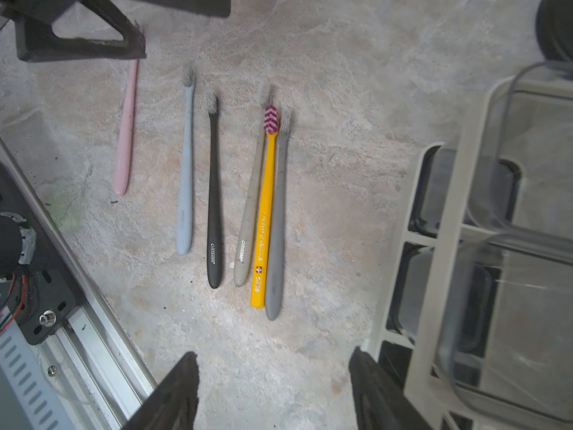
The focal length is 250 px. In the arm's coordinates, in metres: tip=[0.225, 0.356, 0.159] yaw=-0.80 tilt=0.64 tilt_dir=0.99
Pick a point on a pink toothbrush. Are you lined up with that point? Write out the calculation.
Pink toothbrush: at (120, 177)
Spot straight below the gripper: (299, 303)
Gap right in the image ≈ -0.193 m
Gap up in the image ≈ 0.120 m
Image right, in the arm's axes = (cos(yaw), sin(yaw)) = (cos(-0.80), sin(-0.80)) = (0.697, -0.717)
Image up, in the arm's axes = (-sin(yaw), cos(yaw)) = (0.717, 0.697)
Move = gap right · image right + gap up · image up = -0.193 · (0.697, -0.717) + 0.120 · (0.717, 0.697) = (-0.048, 0.222) m
New position = tip + move = (0.225, 0.356) + (-0.048, 0.222) = (0.177, 0.578) m
Distance to move = √((-0.048)² + 0.222²) = 0.227 m
Lined up (within 0.02 m)? 0.227 ≥ 0.02, so no
